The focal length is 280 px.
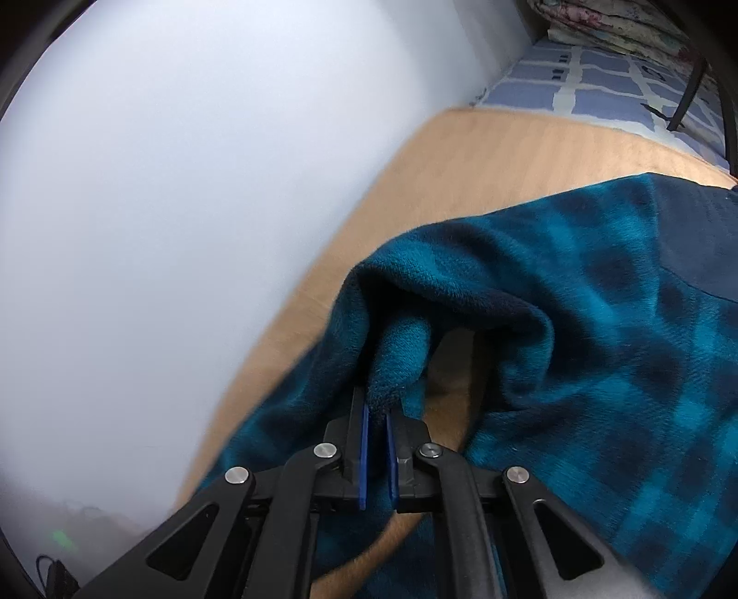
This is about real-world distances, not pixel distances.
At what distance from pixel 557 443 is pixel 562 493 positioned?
2.5 cm

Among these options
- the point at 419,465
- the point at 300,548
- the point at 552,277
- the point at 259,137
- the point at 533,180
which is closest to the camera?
the point at 300,548

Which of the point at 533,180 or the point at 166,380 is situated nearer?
the point at 533,180

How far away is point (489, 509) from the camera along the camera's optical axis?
0.061 m

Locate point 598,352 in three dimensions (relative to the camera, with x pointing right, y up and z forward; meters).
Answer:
(0.113, -0.017, 0.107)

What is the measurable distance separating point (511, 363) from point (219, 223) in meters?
0.251

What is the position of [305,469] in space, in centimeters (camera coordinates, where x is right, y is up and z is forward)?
(-1.8, -4.1, 6.8)

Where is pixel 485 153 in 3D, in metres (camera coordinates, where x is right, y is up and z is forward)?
(0.098, 0.140, 0.196)

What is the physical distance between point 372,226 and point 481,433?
17.4 centimetres

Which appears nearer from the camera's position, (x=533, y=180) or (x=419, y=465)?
(x=419, y=465)

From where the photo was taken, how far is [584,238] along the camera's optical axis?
0.136 meters

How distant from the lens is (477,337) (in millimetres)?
153

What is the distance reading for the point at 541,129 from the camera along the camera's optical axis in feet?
0.578

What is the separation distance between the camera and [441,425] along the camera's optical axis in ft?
0.460

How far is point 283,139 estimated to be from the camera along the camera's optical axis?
0.228 meters

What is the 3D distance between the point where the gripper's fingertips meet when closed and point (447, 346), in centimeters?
5.6

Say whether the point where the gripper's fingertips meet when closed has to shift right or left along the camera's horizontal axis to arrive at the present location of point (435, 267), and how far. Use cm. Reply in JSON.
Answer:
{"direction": "right", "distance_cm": 2.6}

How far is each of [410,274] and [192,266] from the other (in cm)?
20.9

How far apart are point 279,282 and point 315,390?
19.1cm

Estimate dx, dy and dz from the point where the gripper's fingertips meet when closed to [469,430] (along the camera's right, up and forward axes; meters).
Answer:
(0.051, -0.022, 0.004)

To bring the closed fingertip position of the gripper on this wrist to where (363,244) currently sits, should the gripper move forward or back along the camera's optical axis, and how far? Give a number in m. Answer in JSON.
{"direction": "forward", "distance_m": 0.091}

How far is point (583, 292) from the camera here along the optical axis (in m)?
0.121

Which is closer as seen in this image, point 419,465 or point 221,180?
point 419,465

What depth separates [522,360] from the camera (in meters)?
0.119

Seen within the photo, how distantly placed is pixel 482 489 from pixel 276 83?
1.075 feet

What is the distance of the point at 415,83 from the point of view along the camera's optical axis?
0.951 feet

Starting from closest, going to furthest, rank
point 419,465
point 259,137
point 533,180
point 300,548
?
point 300,548
point 419,465
point 533,180
point 259,137
